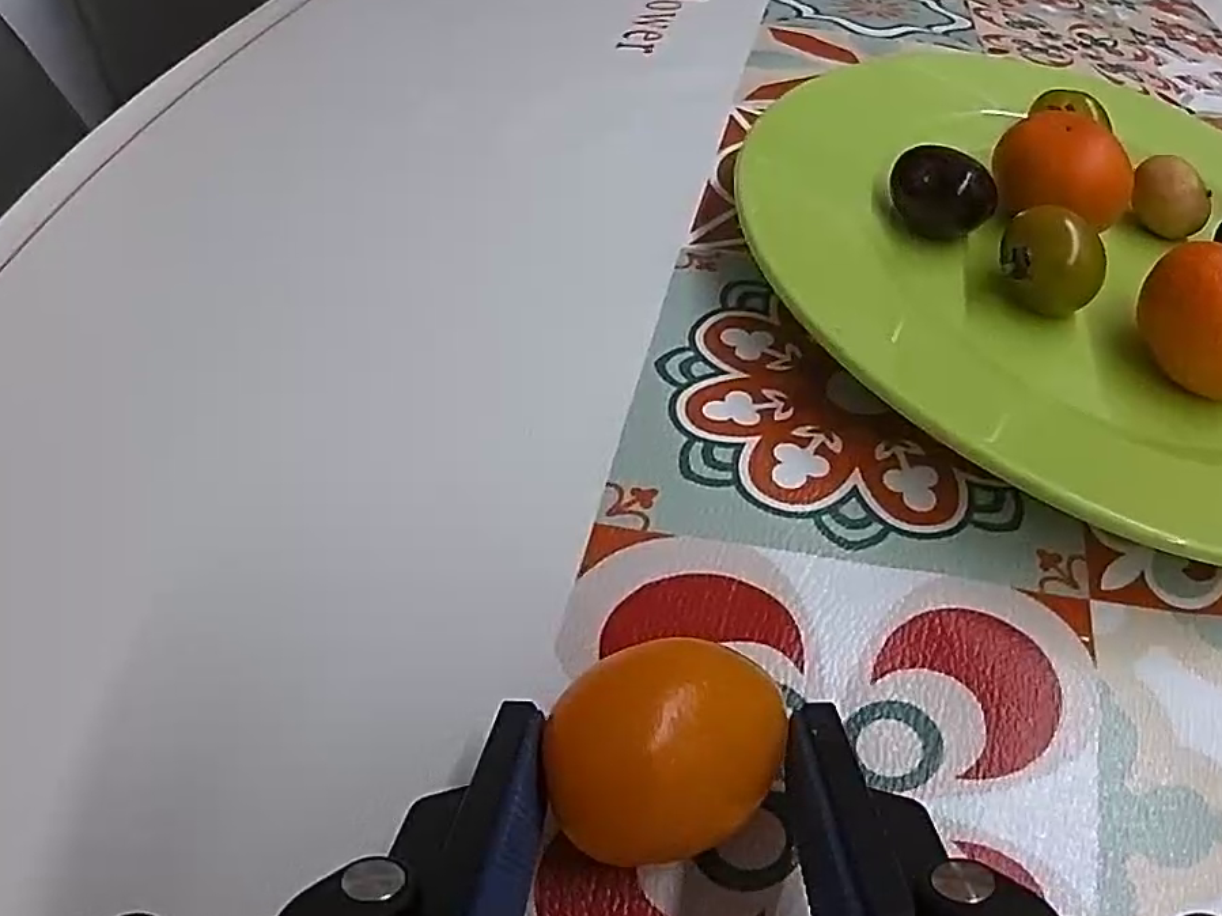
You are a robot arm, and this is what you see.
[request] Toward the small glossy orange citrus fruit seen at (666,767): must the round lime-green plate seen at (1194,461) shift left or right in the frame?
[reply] left
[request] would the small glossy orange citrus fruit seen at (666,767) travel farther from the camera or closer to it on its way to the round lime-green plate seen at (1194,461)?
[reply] farther
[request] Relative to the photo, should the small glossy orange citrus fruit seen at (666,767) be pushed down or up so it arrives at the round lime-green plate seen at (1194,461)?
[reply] up
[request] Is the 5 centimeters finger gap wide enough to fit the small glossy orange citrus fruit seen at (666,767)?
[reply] yep
